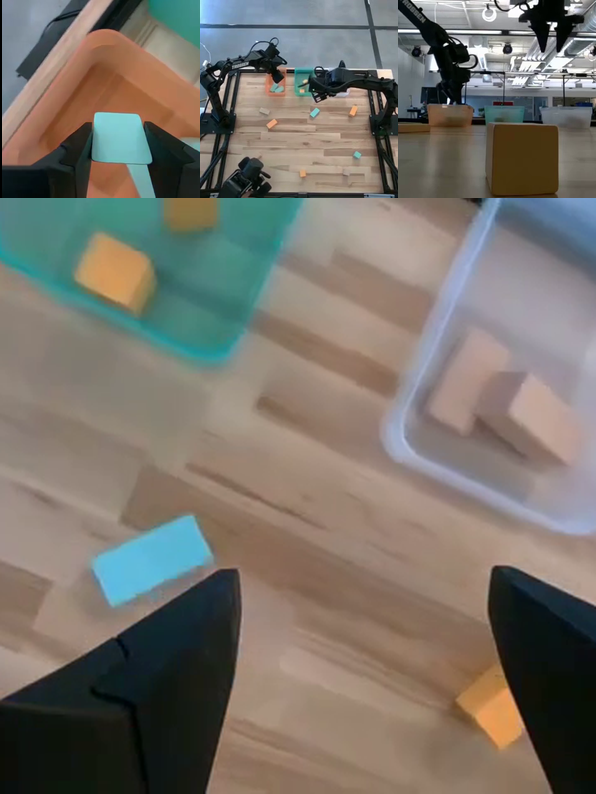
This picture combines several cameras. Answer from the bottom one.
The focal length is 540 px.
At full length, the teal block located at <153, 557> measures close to 62 mm.
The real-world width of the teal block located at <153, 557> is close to 30 mm.
